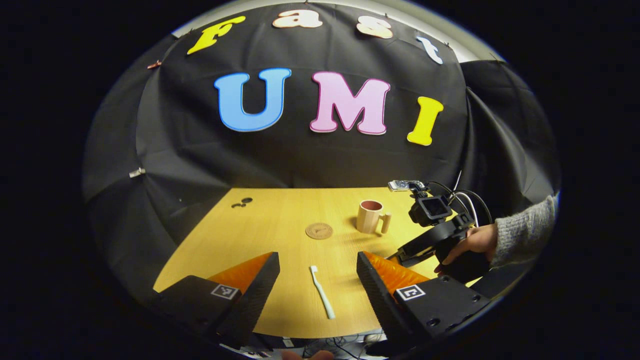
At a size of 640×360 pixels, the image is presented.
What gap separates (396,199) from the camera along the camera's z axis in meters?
0.75

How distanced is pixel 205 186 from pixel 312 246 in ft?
2.12

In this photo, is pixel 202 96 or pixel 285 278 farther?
pixel 202 96

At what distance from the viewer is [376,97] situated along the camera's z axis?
1.963 feet

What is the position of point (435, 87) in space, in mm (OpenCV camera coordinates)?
(655, -621, 562)

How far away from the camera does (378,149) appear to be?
2.450ft

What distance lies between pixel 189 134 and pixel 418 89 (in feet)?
3.85

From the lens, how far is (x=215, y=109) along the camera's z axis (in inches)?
20.59

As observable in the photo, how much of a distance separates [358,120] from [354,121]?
0.71 inches

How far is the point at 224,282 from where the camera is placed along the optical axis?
7.7cm

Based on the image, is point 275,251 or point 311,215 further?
point 311,215

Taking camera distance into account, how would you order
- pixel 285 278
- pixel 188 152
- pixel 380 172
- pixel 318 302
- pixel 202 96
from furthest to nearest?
pixel 380 172
pixel 188 152
pixel 202 96
pixel 285 278
pixel 318 302

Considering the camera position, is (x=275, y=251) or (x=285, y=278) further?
(x=275, y=251)

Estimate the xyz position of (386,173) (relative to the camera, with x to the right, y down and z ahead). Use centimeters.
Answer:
(37.1, -6.3, 83.0)

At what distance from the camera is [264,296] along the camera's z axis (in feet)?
0.29

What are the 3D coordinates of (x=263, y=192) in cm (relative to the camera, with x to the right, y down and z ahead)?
(-28.6, 5.2, 77.6)

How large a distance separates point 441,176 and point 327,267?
3.363 ft

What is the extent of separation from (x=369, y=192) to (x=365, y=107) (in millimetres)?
492

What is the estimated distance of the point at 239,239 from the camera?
43.1cm

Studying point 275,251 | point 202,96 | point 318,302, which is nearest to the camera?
point 318,302

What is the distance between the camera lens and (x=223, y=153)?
650mm

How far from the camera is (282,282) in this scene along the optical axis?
29.9 centimetres

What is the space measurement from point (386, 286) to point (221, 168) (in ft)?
2.70
